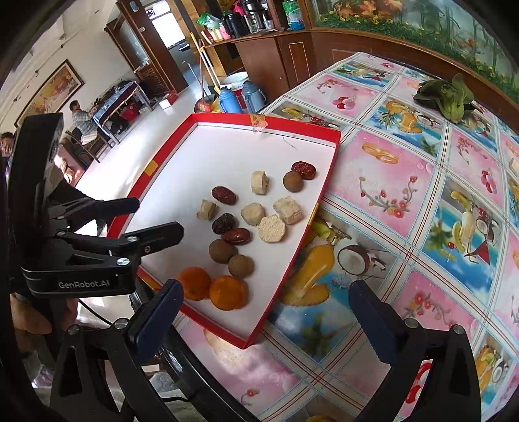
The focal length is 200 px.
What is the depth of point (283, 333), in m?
0.165
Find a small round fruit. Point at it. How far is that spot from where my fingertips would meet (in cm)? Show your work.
Where the fingertips would meet: pixel (266, 278), depth ≈ 12.9 cm
Small round fruit: pixel (240, 264), depth ≈ 18.2 cm
Ahead = object depth − fingertip depth = 18.2 − 12.9 = 5.3 cm
Right of the fingertips ≈ -2.4 cm
Down from the fingertips ≈ 0.2 cm
Straight-line distance = √(ahead² + right² + down²) = √(5.3² + (-2.4)² + 0.2²) = 5.8 cm
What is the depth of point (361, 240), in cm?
18.5
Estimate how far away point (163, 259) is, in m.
0.224
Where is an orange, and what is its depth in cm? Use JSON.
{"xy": [195, 281], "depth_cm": 17.4}
